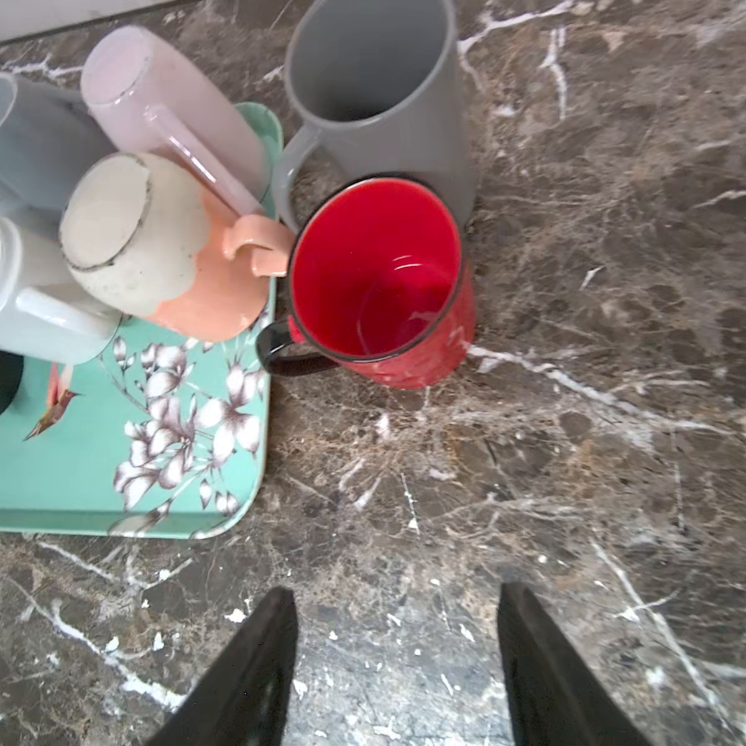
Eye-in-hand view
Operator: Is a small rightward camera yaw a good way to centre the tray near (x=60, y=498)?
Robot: no
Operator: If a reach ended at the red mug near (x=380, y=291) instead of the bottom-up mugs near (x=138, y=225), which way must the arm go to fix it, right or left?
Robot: left
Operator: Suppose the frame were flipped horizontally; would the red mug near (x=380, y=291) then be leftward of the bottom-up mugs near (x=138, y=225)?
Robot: yes
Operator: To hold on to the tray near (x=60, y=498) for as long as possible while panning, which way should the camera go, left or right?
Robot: left
